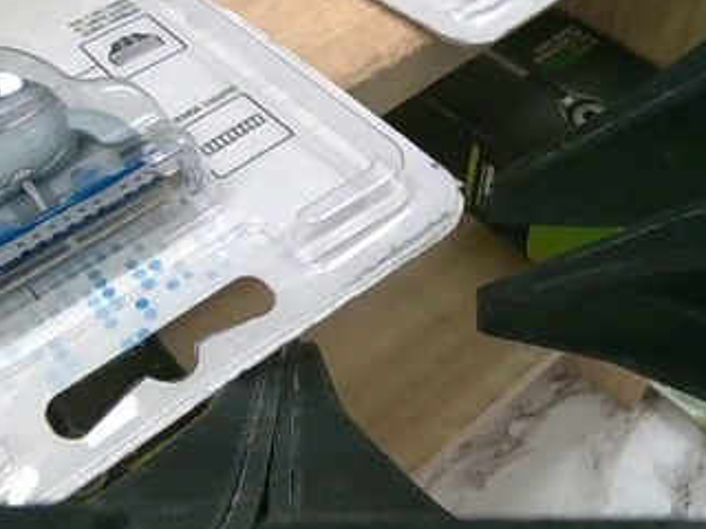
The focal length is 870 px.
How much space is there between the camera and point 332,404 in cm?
11.0

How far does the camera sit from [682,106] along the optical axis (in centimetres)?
17.2

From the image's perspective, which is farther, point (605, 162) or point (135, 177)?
point (605, 162)

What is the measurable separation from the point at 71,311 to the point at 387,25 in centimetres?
9.4

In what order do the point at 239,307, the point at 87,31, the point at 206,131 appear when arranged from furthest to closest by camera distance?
the point at 87,31 → the point at 206,131 → the point at 239,307

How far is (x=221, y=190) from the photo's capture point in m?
0.140

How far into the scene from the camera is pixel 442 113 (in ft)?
1.316

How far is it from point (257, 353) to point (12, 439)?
0.112 feet

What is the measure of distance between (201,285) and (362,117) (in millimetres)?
42

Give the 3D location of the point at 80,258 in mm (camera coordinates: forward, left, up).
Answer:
(131, 42, 1)

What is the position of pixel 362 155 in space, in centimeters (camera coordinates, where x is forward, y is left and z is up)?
(14.3, -0.2, 1.8)

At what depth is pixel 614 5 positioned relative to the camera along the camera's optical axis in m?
0.418

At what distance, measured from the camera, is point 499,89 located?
408 mm

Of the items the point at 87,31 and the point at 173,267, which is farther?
the point at 87,31

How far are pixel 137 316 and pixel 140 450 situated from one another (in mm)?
20

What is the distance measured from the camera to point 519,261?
1.352ft

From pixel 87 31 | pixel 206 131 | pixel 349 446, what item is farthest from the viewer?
pixel 87 31

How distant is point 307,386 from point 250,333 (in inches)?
0.44

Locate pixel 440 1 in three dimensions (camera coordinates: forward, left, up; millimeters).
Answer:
(183, -18, 56)

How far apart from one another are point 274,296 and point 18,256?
0.038 m

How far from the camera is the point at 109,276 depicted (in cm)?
12.9

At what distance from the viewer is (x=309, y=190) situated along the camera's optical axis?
139 millimetres

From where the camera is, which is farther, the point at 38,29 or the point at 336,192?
the point at 38,29
